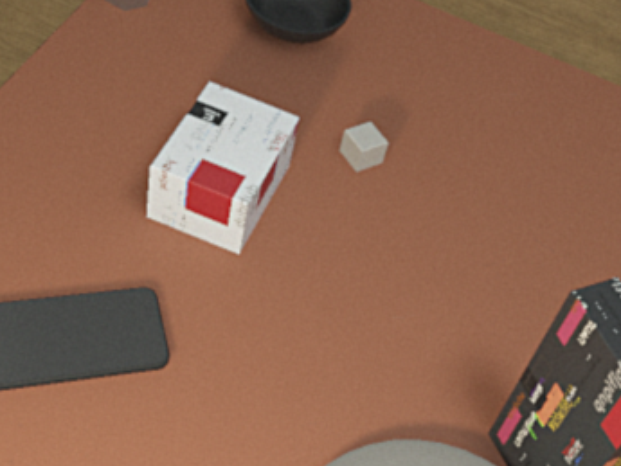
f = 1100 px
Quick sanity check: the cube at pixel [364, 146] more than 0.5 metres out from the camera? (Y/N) Y.
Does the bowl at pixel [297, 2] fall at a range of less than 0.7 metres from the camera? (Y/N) N.
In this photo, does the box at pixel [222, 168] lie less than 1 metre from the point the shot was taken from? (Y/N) Y.
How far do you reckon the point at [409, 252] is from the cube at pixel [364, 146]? 0.099 metres.
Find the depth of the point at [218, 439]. 0.754 metres.
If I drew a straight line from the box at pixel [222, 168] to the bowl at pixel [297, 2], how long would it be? 0.286 metres.
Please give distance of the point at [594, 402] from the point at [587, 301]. 0.063 metres.
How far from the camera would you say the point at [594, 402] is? 0.658 metres.
